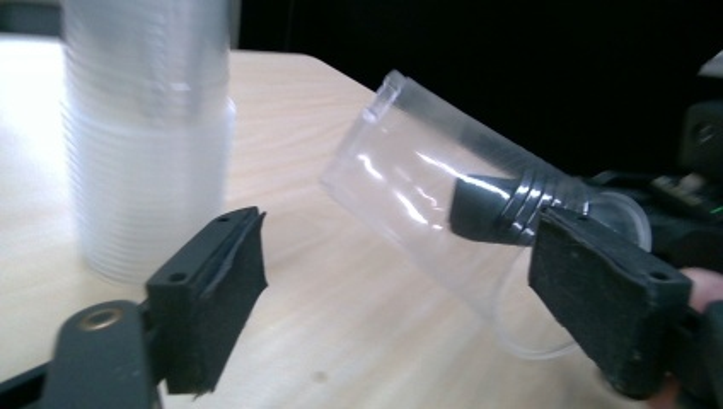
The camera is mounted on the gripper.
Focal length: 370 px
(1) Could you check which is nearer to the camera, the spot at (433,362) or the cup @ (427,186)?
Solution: Pretty sure it's the cup @ (427,186).
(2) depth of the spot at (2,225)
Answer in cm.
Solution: That's 19.7 cm.
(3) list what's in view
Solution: A stack of clear plastic cups, a separate clear cup, dark gripper parts and a light wood-look table.
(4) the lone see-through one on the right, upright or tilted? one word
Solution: Tilted
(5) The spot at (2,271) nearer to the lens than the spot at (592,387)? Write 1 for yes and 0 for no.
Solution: 1
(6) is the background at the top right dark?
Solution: Yes, it's nearly black up there.
